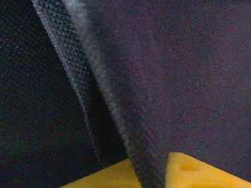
Left/right offset of the bag near (x=228, y=37) with respect to the end effector, in centimetres?
Answer:
3.5 right
Depth estimate for the bag near (x=228, y=37), please. Answer in centimetres. Number only.
Answer:
14.6
